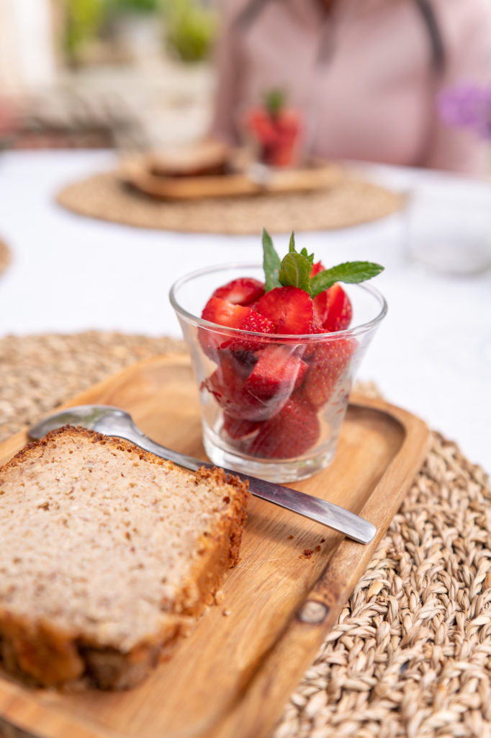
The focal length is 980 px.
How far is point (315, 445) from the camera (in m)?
0.44
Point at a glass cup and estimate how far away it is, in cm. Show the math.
Position in the image: (271, 380)
Edge pixels: (199, 270), (327, 465)
Size in pixels = √((327 - 199)² + (465 - 270)²) = 233 px
Physical size ≈ 10.2 cm
Distance from the camera = focal length × physical size / size in pixels = 980 × 10.2 / 233 = 42.9 cm
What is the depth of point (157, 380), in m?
0.52
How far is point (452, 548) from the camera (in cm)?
41.4
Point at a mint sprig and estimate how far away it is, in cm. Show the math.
Position in the image: (302, 269)
Edge pixels: (263, 264), (381, 271)
Size in pixels = √((381 - 263)² + (271 - 264)²) = 118 px
Physical size ≈ 5.1 cm
Distance from the camera = focal length × physical size / size in pixels = 980 × 5.1 / 118 = 42.4 cm
